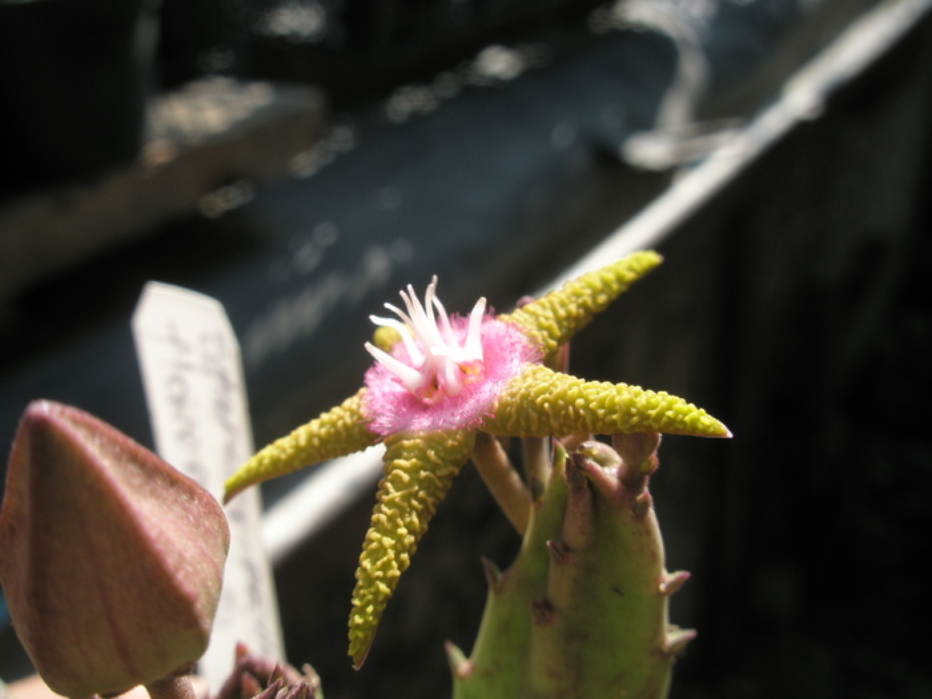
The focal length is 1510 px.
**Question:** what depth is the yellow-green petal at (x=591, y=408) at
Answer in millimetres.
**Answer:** 111mm

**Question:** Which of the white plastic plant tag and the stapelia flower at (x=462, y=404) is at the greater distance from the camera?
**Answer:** the white plastic plant tag

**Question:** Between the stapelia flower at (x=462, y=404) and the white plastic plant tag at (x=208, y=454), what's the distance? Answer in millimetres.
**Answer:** 35mm

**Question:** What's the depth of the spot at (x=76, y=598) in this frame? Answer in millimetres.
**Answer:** 106mm

